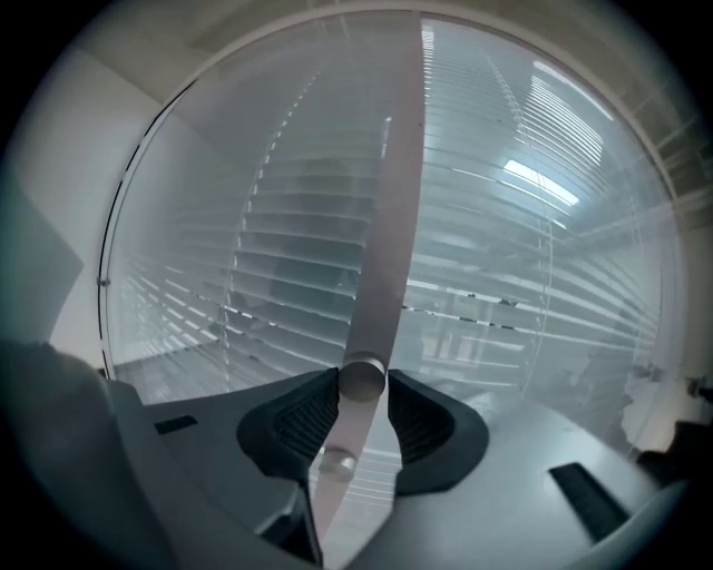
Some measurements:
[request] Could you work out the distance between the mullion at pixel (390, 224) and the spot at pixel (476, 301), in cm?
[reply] 10.1 centimeters
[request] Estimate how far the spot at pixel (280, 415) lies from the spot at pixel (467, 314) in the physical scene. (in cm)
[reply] 15.0 centimeters
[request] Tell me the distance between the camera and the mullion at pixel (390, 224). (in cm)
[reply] 10.5 centimeters
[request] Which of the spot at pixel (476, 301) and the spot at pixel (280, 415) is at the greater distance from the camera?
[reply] the spot at pixel (476, 301)
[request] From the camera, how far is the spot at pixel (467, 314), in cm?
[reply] 13.1 centimeters
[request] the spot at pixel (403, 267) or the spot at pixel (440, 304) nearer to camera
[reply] the spot at pixel (403, 267)
